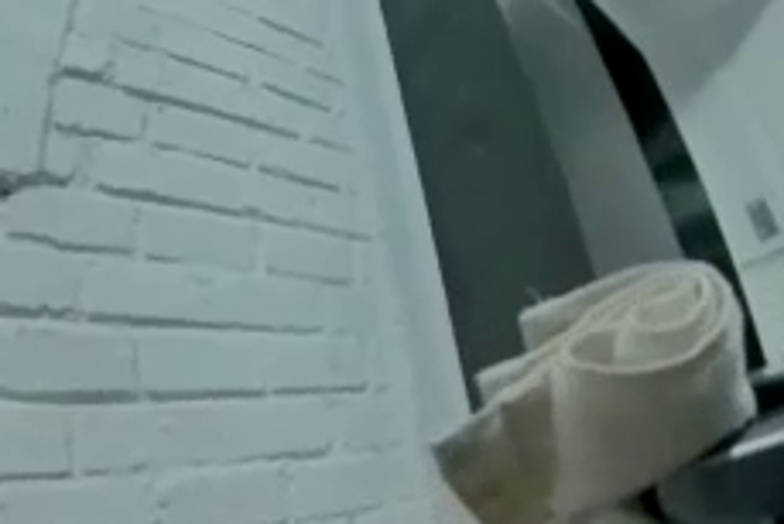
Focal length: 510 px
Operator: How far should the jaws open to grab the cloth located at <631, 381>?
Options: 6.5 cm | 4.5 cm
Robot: 6.5 cm
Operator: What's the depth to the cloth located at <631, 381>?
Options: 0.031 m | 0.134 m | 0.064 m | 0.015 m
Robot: 0.134 m
